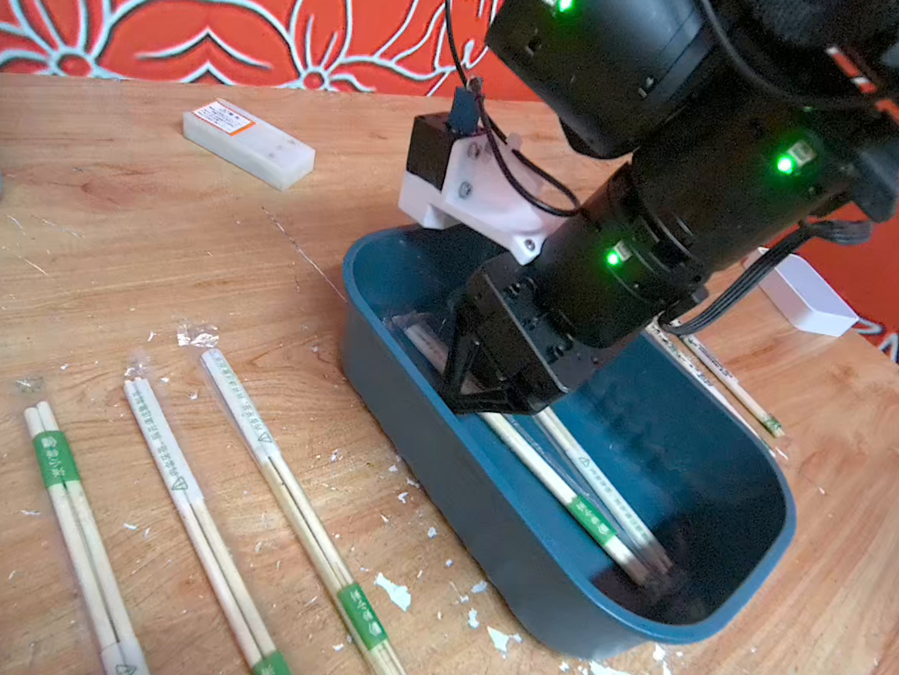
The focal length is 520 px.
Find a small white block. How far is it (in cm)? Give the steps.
Pixel: (223, 128)
Edge pixels: (191, 110), (306, 174)
Size in the image = sqrt((306 - 191)^2 + (174 - 110)^2) = 132 px
Physical size ≈ 10.3 cm
Depth = focal length * physical size / size in the image = 520 * 10.3 / 132 = 40.6 cm
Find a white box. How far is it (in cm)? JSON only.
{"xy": [793, 285], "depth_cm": 56.6}
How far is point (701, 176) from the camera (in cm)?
18.3
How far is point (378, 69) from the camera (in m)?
0.597
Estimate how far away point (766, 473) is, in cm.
26.9
